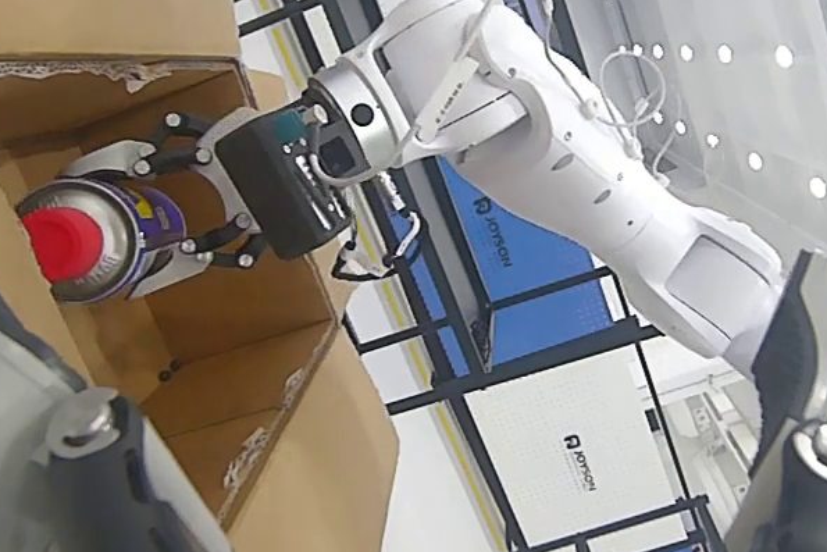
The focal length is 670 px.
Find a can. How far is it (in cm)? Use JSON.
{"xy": [102, 235], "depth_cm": 32.2}
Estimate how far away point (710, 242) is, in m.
0.528
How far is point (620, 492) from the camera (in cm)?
379.7
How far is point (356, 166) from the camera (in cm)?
40.4
